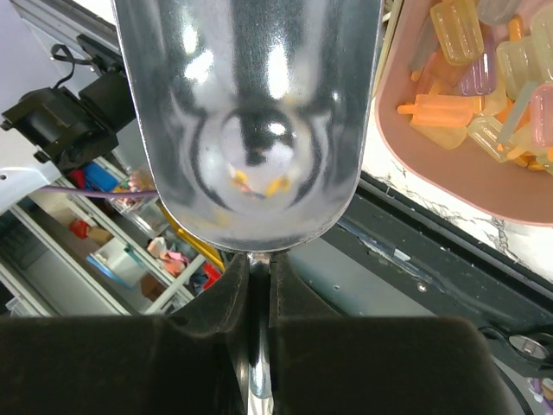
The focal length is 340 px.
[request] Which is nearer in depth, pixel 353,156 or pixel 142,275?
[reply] Pixel 353,156
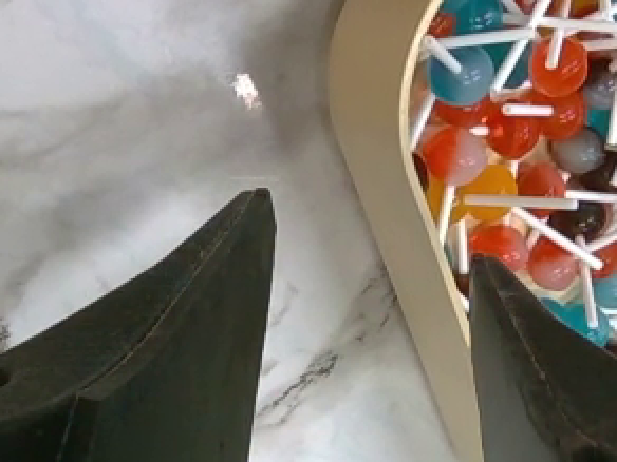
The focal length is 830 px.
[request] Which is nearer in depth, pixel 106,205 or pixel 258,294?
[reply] Pixel 258,294
